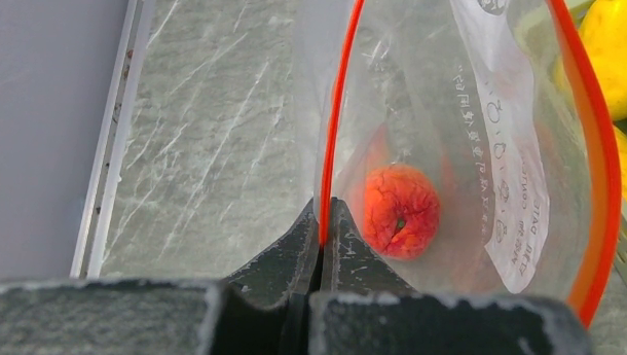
How far are point column 264, row 108 and point column 282, row 295 from each other? Use cm. Round it. Tell me briefly.
Around 34 cm, point to point.
How far away does point column 264, row 108 sit from the point where this was shot? Use cm. Round it. Tell me briefly.
Around 40 cm.
Does point column 282, row 295 or point column 180, row 217 sit farther from the camera? Answer in a sentence.
Point column 180, row 217 sits farther back.
Using depth, how far is point column 238, row 96 from point column 134, row 121? Use cm. Round it. Tell me briefly.
roughly 11 cm
Can you tell how far point column 187, row 205 is from the camera? Use cm. Round it. Tell me briefly.
40 cm.
